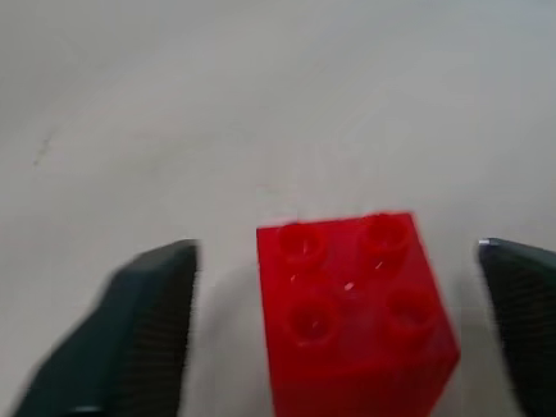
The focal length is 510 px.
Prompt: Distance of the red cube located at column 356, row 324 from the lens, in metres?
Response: ~0.083 m

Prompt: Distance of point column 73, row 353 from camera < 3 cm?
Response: no

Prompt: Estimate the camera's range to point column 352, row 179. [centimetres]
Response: ~15.4 cm

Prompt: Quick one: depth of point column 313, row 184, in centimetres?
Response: ~15.3 cm

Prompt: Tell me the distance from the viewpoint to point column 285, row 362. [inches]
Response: ~3.2 in

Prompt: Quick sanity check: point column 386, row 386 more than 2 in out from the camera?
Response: yes

